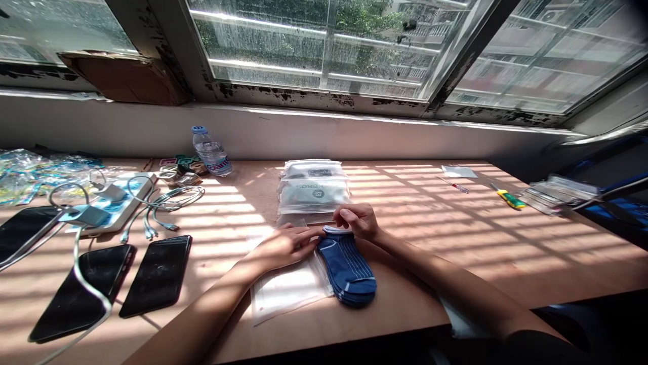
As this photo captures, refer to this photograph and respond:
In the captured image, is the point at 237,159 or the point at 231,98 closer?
the point at 231,98

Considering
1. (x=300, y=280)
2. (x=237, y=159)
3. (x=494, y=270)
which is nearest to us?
(x=300, y=280)

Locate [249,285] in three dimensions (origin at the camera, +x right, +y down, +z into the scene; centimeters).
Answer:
(-12.3, 22.7, 26.6)

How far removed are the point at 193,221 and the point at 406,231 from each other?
0.54 meters

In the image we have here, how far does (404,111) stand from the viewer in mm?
588

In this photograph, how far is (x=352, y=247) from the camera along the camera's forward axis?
13.69 inches

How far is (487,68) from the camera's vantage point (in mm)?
538

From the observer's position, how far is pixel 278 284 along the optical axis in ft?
0.97

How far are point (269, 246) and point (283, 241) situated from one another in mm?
29

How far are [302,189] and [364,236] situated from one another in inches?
8.15

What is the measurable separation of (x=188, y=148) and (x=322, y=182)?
1.554 ft

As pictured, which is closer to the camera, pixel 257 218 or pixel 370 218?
pixel 370 218

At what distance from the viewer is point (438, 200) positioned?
0.52 meters

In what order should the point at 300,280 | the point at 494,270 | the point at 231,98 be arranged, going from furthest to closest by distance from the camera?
the point at 231,98
the point at 494,270
the point at 300,280

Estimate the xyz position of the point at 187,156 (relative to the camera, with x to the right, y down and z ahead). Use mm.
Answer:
(-458, -118, 537)

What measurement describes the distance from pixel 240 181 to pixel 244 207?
135 mm

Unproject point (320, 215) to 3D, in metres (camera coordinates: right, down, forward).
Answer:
(-0.008, 0.113, 0.417)

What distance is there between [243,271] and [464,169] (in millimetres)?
887

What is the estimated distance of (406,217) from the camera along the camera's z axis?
452 millimetres

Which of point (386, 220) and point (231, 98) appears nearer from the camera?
point (386, 220)

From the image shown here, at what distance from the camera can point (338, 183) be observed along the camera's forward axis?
44.1cm

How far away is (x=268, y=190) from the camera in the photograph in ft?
1.63

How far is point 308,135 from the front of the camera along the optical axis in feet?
1.81
